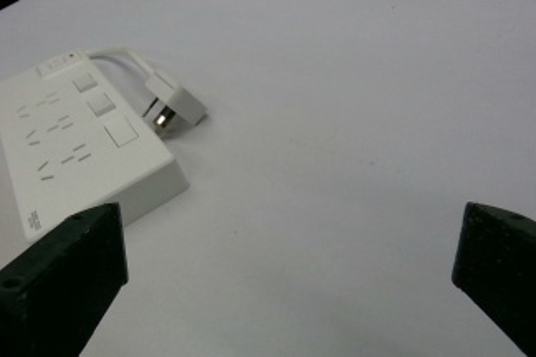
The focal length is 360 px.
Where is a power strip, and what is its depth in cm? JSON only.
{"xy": [90, 157], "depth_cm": 20.9}
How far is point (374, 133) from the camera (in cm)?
21.8
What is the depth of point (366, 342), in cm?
13.9
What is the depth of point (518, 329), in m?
0.075
